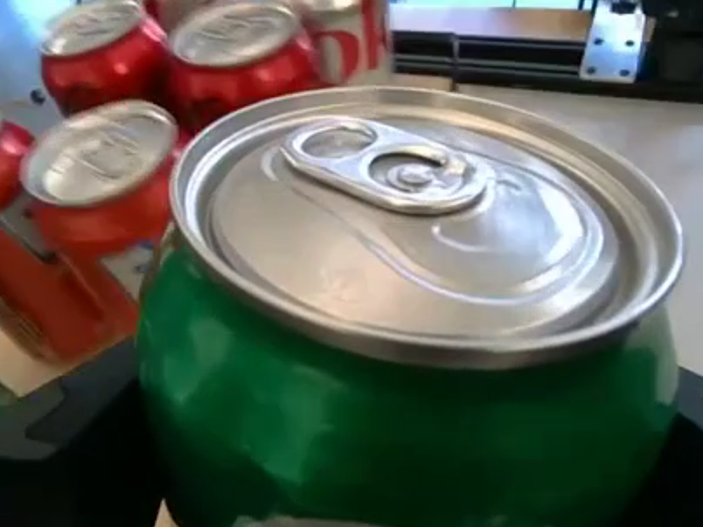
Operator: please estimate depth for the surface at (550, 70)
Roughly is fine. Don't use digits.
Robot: twenty-five inches
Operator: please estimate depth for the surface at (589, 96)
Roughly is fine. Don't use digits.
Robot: twenty-four inches
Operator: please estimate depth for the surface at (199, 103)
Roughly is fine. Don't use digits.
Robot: nine inches
